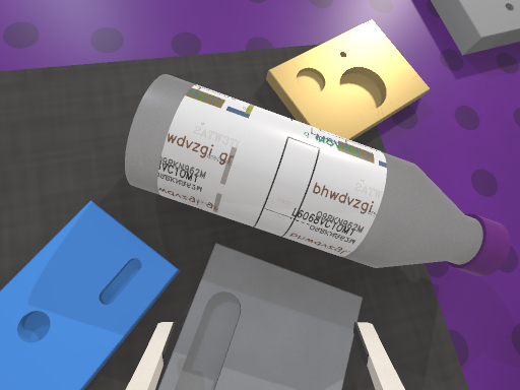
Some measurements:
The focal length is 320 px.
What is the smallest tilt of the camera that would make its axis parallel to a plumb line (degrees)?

18 deg

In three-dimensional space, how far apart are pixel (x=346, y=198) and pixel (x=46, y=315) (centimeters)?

14.9 cm

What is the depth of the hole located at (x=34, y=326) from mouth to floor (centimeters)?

0.5 cm

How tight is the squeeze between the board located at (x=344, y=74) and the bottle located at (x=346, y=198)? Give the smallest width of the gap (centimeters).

1.0 cm

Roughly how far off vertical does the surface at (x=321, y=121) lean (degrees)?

90 deg

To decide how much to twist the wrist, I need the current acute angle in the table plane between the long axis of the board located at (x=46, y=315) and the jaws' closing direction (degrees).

54 deg

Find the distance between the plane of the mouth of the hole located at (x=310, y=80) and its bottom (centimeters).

0.3 cm

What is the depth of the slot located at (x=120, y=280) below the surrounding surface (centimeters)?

0.4 cm

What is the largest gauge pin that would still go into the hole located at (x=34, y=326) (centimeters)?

1.3 cm

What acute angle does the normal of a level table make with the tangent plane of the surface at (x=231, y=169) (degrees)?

60 deg

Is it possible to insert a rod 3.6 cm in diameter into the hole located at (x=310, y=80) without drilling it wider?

Nope

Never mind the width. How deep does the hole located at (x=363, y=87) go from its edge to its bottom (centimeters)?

0.7 cm

